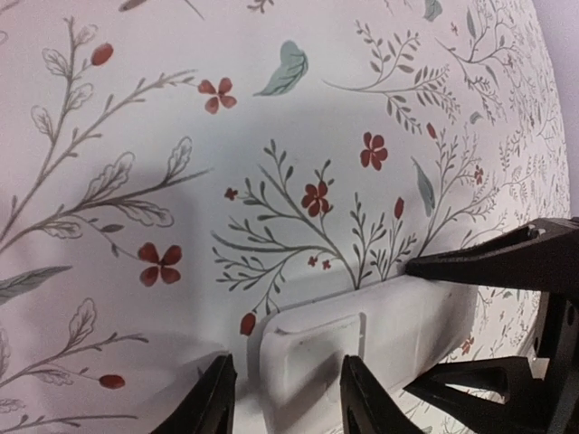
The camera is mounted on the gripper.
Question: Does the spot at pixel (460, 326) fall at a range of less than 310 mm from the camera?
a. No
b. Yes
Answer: b. Yes

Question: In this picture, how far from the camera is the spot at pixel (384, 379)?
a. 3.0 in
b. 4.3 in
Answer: b. 4.3 in

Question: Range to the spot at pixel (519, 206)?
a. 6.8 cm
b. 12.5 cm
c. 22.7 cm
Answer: c. 22.7 cm

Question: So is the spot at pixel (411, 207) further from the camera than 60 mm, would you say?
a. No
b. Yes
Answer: b. Yes

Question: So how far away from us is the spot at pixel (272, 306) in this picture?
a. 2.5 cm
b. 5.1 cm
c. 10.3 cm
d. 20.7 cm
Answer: c. 10.3 cm

